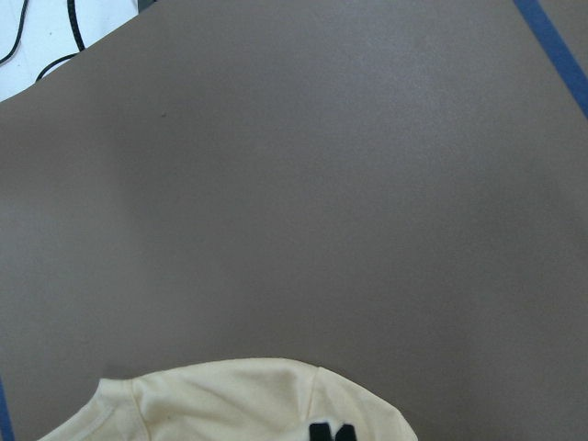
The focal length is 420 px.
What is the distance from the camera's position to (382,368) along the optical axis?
0.223 meters

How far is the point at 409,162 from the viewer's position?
0.234 m

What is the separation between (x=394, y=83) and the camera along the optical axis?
0.242 meters

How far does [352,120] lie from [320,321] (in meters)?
0.115

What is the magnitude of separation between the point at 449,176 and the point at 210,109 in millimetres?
152

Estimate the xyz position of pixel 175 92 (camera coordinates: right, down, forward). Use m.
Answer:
(-0.079, -0.084, 0.282)

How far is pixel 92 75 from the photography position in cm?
30.4

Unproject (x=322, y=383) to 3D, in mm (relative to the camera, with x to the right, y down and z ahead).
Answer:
(15, 87, 226)

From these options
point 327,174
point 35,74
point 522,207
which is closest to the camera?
point 522,207

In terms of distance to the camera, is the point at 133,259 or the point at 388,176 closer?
the point at 388,176

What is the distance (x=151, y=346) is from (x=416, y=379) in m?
0.156

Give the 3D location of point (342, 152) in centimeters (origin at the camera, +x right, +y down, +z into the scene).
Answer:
(2.7, -3.9, 24.5)

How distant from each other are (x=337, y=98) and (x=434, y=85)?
2.13 inches

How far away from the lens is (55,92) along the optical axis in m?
0.311

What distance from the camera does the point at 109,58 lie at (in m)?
0.301

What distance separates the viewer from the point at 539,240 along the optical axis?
211 mm

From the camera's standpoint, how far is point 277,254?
246 millimetres

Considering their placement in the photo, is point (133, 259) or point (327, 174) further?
point (133, 259)

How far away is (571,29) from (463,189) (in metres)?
0.100

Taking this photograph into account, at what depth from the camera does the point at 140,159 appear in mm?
283

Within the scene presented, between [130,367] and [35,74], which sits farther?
[35,74]

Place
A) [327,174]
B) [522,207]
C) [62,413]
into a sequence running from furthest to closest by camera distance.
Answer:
[62,413], [327,174], [522,207]

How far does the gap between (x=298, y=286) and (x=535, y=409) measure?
13.0cm
